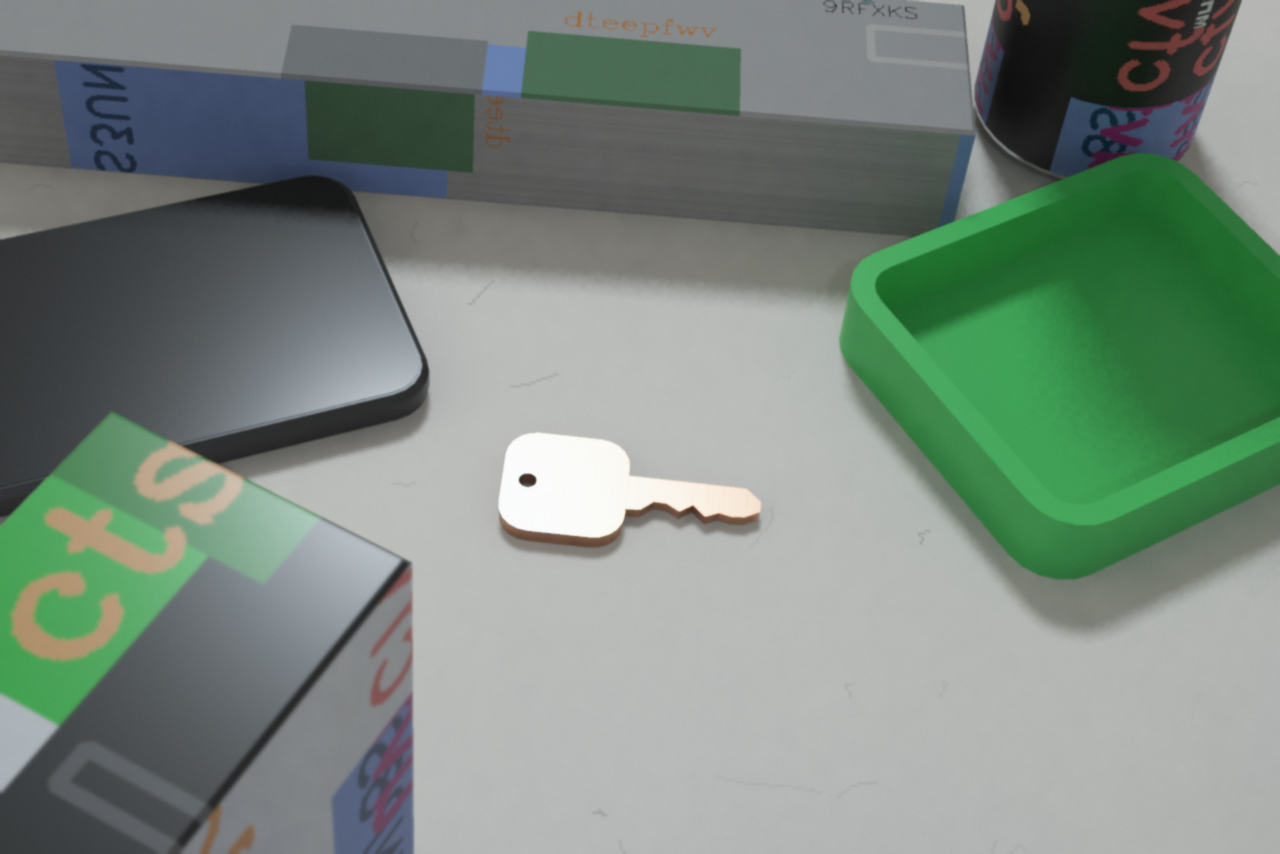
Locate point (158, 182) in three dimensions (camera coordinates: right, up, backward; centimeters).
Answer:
(-10.8, 5.5, -49.9)

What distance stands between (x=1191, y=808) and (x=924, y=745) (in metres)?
0.05

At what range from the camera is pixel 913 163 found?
48.8cm

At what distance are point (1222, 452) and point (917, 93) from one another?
104 millimetres

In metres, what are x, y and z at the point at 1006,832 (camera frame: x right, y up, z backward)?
(0.067, -0.074, -0.406)

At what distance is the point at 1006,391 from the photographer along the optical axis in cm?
47.3

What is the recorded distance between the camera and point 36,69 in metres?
0.48

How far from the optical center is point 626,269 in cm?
49.2

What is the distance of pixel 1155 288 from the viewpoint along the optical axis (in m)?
0.50

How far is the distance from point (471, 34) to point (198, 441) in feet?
0.37

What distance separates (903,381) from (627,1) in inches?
4.35

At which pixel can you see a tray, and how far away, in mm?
(1082, 360), 480 mm

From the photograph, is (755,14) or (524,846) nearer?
(524,846)

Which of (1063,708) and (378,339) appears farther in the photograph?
(378,339)

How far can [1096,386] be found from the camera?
47.6 cm

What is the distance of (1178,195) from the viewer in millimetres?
499

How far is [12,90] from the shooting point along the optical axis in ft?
1.58

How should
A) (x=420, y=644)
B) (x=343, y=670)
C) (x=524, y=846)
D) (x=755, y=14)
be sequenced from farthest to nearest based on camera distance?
(x=755, y=14) > (x=420, y=644) > (x=524, y=846) > (x=343, y=670)
